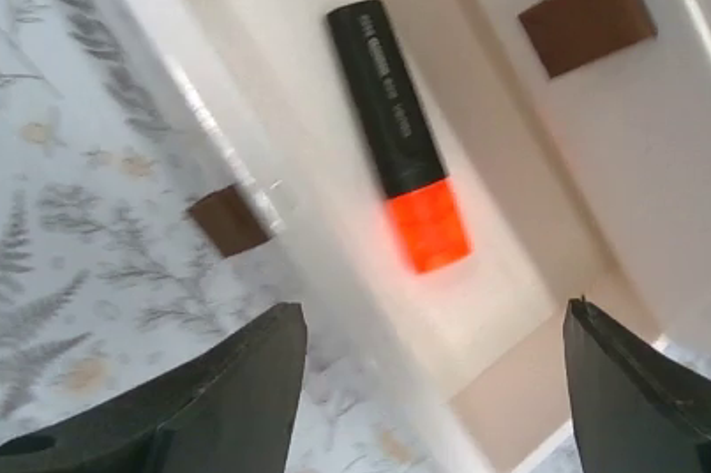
After spinning the image half a turn, is the reddish-brown handle on the right-hand side? no
If this image were rotated 180 degrees, on which side of the reddish-brown handle would the orange-red cap seen at (429, 226) be, right or left? right
